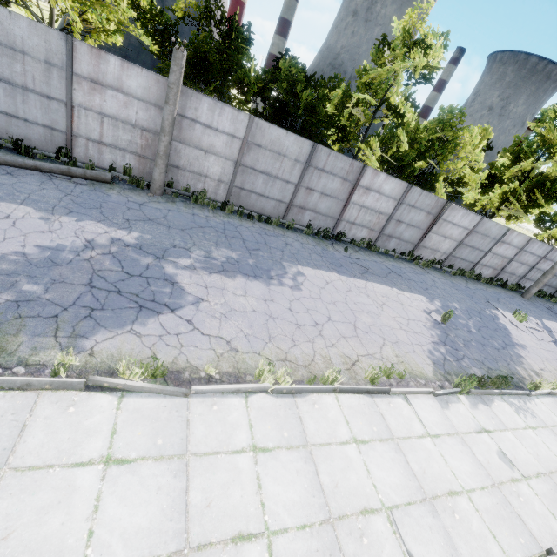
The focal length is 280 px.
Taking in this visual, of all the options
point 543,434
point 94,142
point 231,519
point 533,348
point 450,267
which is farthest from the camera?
point 450,267

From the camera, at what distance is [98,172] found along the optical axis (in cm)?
951

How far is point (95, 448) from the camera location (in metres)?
3.59

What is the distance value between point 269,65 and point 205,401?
90789mm

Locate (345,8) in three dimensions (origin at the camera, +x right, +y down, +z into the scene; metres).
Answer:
(16.56, -67.19, 69.25)

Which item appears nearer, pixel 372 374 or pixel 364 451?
pixel 364 451

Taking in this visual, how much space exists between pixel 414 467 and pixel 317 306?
4444 millimetres

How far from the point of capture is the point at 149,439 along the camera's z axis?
12.8 ft

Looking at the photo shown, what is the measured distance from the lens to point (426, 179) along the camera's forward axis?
1834 cm

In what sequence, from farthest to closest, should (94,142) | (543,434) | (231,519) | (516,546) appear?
(94,142), (543,434), (516,546), (231,519)

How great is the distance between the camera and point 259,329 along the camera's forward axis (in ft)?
21.8

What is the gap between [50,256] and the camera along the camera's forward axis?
19.7ft

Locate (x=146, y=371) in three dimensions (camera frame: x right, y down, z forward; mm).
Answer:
(-2103, 1478, 4441)

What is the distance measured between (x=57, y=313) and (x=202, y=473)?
3722mm

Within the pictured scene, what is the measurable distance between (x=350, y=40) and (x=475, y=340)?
3326 inches

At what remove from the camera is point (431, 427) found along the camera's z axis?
613 cm

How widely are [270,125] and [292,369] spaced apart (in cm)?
958

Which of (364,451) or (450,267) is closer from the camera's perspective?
(364,451)

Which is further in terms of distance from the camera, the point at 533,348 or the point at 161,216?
the point at 533,348

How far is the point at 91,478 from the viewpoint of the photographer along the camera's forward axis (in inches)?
132

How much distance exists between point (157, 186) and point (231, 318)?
6.75 metres

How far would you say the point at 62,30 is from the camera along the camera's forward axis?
491 inches

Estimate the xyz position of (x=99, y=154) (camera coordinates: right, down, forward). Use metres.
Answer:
(-6.65, -4.61, 10.36)
